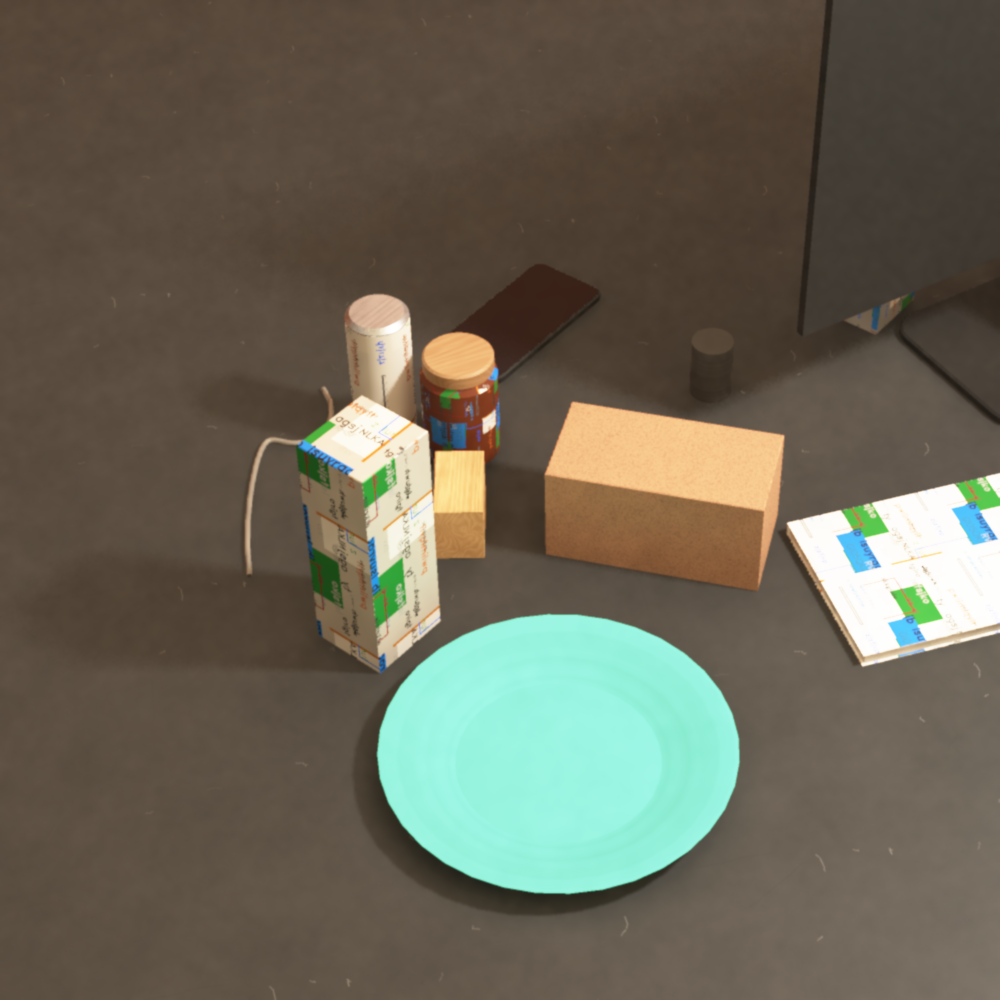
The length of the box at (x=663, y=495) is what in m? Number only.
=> 0.19
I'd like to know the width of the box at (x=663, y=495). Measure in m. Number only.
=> 0.12
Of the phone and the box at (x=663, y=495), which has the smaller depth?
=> box
